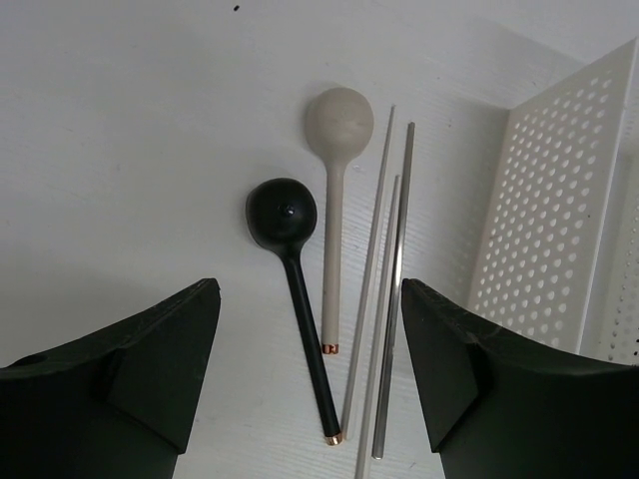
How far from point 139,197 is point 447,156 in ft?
0.704

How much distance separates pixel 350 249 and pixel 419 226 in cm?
5.4

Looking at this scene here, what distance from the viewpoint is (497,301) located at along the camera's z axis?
0.250 m

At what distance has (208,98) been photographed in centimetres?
25.5

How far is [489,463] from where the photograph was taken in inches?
3.00

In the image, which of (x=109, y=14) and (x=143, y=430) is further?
(x=109, y=14)

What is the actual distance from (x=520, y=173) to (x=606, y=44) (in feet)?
0.553

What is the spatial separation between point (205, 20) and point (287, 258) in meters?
0.168

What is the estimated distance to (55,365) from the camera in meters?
0.070

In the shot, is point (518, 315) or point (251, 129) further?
point (251, 129)

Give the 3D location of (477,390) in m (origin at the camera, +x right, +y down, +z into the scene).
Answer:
(0.031, 0.029, 0.078)

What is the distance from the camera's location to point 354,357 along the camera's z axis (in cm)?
26.4

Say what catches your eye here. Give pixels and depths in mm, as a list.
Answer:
- beige spoon [339,120]: 248 mm
- black spoon [283,215]: 237 mm

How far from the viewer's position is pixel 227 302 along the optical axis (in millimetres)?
249

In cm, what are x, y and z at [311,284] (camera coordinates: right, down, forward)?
(-0.8, 2.7, 26.1)

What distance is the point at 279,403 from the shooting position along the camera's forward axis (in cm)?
25.2

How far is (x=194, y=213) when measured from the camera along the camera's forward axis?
0.248 meters

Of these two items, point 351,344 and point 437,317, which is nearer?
point 437,317
